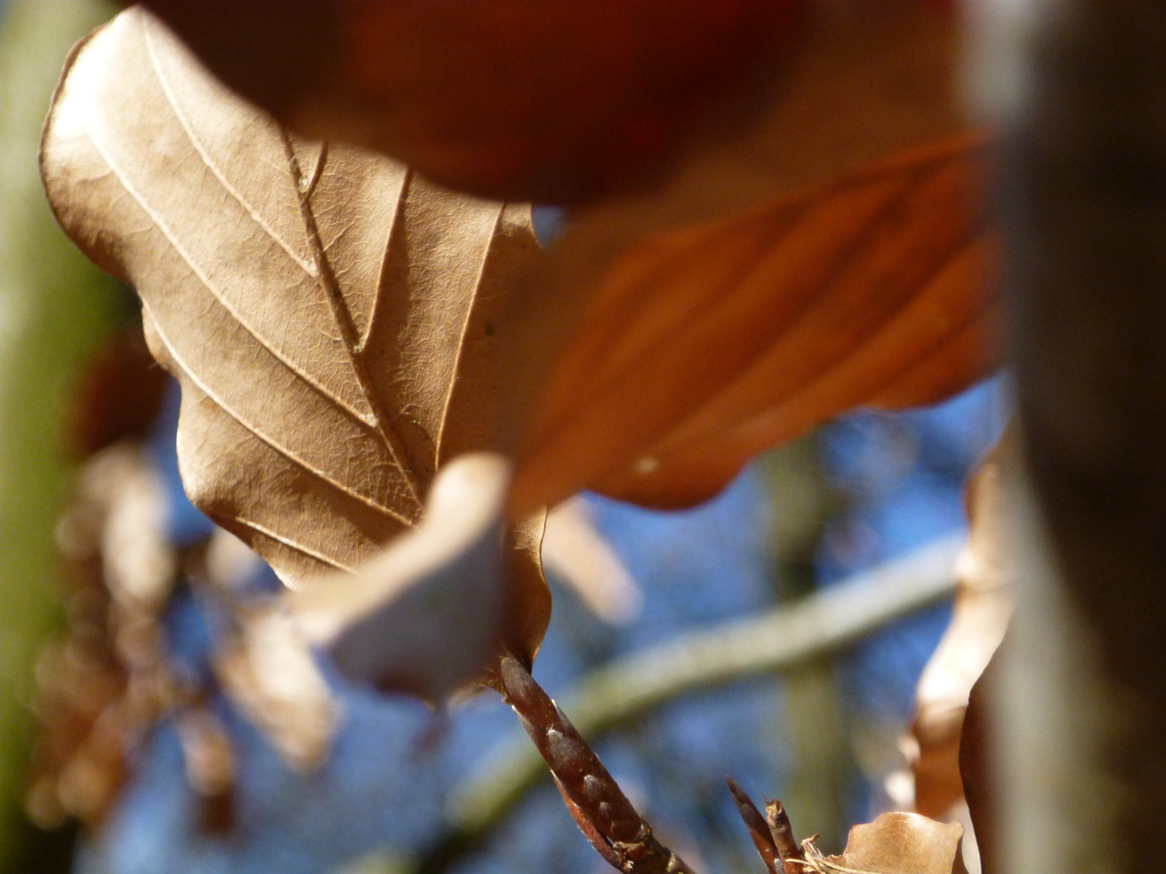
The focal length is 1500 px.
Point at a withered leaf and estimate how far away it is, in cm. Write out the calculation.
Pixel: (770, 332)
Opposite edges: (518, 472), (983, 221)
Size in the image = √((983 − 518)² + (472 − 221)²) = 528 px
Actual size ≈ 4.0 cm
Distance = focal length × actual size / size in the image = 1500 × 4.0 / 528 = 11.4 cm
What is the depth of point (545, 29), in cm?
9.6
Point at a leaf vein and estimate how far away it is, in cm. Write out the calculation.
Pixel: (259, 430)
Opposite edges: (142, 306), (410, 523)
Size in the image = √((410 − 142)² + (523 − 306)²) = 345 px
Actual size ≈ 3.1 cm
Distance = focal length × actual size / size in the image = 1500 × 3.1 / 345 = 13.5 cm
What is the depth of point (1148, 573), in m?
0.079
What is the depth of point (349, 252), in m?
0.133
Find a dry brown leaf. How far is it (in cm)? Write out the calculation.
Pixel: (289, 303)
Opposite edges: (89, 42), (541, 634)
Size in the image = √((541 − 89)² + (634 − 42)²) = 745 px
Actual size ≈ 6.6 cm
Distance = focal length × actual size / size in the image = 1500 × 6.6 / 745 = 13.3 cm
